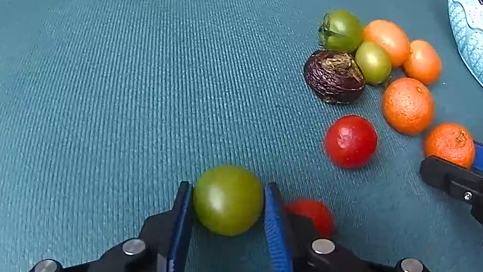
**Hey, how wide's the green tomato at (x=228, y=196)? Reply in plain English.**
Probably around 2.8 cm.

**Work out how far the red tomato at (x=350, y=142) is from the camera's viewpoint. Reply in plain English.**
Roughly 14.2 cm.

